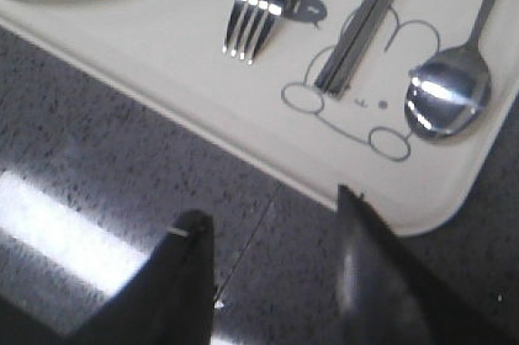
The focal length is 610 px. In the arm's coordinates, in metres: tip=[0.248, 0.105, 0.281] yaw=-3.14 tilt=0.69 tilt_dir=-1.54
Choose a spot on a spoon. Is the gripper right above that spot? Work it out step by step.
Spoon: at (448, 94)
Where the gripper would land: (292, 274)
Offset right in the picture ≈ 0.074 m
Offset up in the picture ≈ 0.079 m
Picture right, in the arm's axes = (cos(yaw), sin(yaw)) = (cos(-3.14), sin(-3.14)) = (-1.000, -0.002)
Picture up, in the arm's axes = (-sin(yaw), cos(yaw)) = (0.002, -1.000)
Move = offset right × picture right + offset up × picture up = 0.074 × (-1.000, -0.002) + 0.079 × (0.002, -1.000) = (-0.074, -0.079) m
New position = tip + move = (0.248, 0.105) + (-0.074, -0.079) = (0.174, 0.026) m
Distance to move = √((-0.074)² + (-0.079)²) = 0.108 m
Lined up (within 0.02 m)? 0.108 ≥ 0.02, so no
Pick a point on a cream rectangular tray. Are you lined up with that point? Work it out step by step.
Cream rectangular tray: at (146, 35)
Where the gripper would land: (292, 274)
Offset right in the picture ≈ -0.071 m
Offset up in the picture ≈ 0.117 m
Picture right, in the arm's axes = (cos(yaw), sin(yaw)) = (cos(-3.14), sin(-3.14)) = (-1.000, -0.002)
Picture up, in the arm's axes = (-sin(yaw), cos(yaw)) = (0.002, -1.000)
Move = offset right × picture right + offset up × picture up = -0.071 × (-1.000, -0.002) + 0.117 × (0.002, -1.000) = (0.071, -0.117) m
New position = tip + move = (0.248, 0.105) + (0.071, -0.117) = (0.319, -0.012) m
Distance to move = √(0.071² + (-0.117)²) = 0.137 m
Lined up (within 0.02 m)? 0.137 ≥ 0.02, so no
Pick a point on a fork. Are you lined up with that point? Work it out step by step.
Fork: at (264, 0)
Where the gripper would land: (292, 274)
Offset right in the picture ≈ -0.010 m
Offset up in the picture ≈ 0.128 m
Picture right, in the arm's axes = (cos(yaw), sin(yaw)) = (cos(-3.14), sin(-3.14)) = (-1.000, -0.002)
Picture up, in the arm's axes = (-sin(yaw), cos(yaw)) = (0.002, -1.000)
Move = offset right × picture right + offset up × picture up = -0.010 × (-1.000, -0.002) + 0.128 × (0.002, -1.000) = (0.010, -0.128) m
New position = tip + move = (0.248, 0.105) + (0.010, -0.128) = (0.258, -0.023) m
Distance to move = √(0.010² + (-0.128)²) = 0.128 m
Lined up (within 0.02 m)? 0.128 ≥ 0.02, so no
